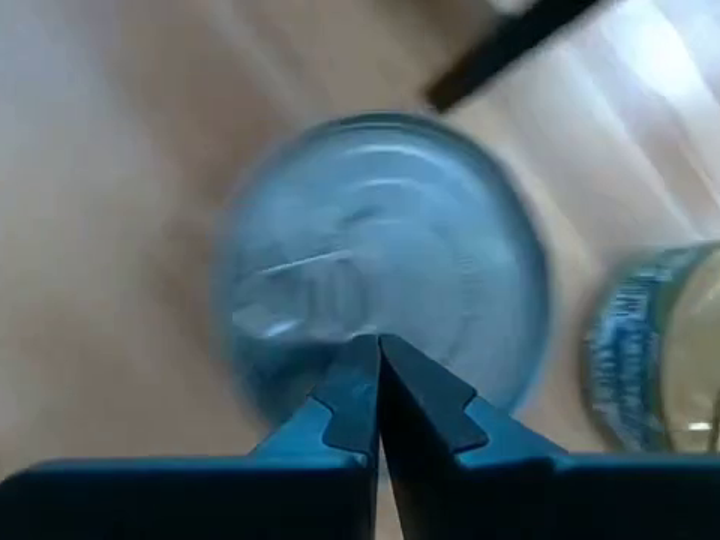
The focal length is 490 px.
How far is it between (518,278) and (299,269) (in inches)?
2.35

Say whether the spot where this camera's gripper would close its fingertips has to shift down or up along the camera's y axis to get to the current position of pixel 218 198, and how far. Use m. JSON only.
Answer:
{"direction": "up", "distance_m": 0.039}

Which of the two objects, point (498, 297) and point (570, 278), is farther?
point (570, 278)

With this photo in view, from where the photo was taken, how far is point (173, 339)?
0.131 m

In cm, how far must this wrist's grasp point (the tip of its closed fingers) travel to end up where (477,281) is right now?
3.7

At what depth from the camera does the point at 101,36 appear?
129 mm

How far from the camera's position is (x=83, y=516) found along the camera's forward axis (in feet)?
0.114

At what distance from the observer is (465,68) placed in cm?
13.1

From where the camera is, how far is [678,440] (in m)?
0.146

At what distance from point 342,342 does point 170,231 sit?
57mm

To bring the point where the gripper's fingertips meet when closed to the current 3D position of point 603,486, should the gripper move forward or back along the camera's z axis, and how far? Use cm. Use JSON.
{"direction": "back", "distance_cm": 7.4}

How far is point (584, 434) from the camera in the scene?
0.564ft

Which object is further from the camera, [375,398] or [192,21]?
[192,21]

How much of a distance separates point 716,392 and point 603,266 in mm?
51

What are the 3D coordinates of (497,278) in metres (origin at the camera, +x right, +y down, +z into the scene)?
(0.037, 0.002, 0.132)

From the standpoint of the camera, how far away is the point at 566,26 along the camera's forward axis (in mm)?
103

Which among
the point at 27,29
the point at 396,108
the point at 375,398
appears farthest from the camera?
the point at 396,108

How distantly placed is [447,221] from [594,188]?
81 millimetres

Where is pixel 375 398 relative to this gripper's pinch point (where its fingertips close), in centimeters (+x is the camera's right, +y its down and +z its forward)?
(-0.3, 0.1, -3.5)

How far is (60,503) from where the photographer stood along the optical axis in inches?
1.35

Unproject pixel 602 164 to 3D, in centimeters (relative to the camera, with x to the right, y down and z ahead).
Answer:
(8.8, -3.8, 18.1)

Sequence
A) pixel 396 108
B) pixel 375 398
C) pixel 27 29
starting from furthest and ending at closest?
pixel 396 108 > pixel 27 29 > pixel 375 398

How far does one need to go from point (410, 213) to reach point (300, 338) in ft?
0.138

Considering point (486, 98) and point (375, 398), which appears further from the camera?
point (486, 98)

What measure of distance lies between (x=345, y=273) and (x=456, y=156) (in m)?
0.043

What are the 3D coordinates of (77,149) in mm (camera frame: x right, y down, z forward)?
(-75, -32, 126)

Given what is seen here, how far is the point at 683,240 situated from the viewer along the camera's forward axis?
191 millimetres
